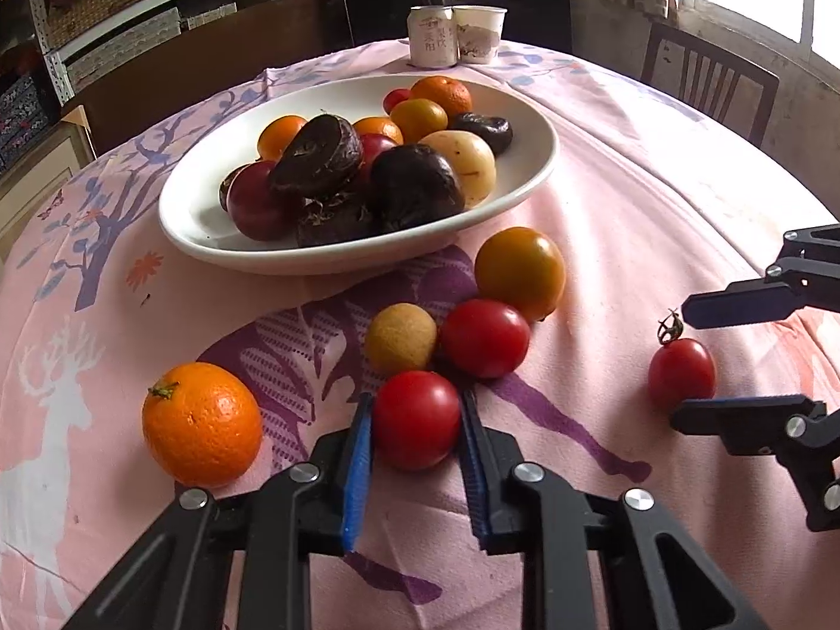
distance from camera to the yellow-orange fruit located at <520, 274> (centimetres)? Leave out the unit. 13.0
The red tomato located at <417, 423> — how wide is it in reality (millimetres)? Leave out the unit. 25
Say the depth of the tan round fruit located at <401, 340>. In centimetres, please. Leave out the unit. 12.6
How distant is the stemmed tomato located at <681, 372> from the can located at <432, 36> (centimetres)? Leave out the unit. 46.3
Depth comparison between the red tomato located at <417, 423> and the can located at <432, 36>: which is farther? can
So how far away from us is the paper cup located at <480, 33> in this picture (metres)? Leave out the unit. 0.373
